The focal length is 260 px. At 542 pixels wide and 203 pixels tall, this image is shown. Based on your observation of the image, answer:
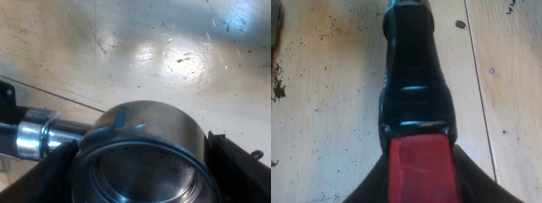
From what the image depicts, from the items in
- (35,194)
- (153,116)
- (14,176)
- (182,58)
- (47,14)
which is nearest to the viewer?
(35,194)

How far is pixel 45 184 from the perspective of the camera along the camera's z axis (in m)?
0.079

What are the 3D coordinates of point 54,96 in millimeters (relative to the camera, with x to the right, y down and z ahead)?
(-110, -12, 334)

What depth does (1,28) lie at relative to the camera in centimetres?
33.5

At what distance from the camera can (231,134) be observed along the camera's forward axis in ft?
0.814

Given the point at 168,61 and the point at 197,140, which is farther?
the point at 168,61

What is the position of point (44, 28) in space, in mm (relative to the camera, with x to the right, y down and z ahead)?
(-110, -91, 304)

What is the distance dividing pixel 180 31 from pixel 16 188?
20.0cm

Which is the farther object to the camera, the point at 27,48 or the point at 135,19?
the point at 27,48

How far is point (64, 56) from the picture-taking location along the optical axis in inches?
12.05

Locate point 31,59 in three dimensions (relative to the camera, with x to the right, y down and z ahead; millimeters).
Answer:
(-136, -59, 330)

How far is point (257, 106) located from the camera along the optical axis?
22.9cm

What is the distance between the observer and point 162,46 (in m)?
0.249

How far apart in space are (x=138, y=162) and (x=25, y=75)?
0.920 feet

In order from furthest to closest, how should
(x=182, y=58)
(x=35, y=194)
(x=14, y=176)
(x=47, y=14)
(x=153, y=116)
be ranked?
(x=14, y=176) > (x=47, y=14) > (x=182, y=58) > (x=153, y=116) > (x=35, y=194)

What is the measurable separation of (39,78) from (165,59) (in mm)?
175

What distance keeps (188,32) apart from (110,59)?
0.089 metres

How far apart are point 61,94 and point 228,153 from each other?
0.886ft

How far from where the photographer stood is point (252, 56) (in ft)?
0.715

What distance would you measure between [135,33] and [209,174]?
0.189 meters

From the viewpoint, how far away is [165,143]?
0.295 feet

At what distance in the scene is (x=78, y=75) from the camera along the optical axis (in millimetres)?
306

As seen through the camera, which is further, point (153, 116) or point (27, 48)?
point (27, 48)
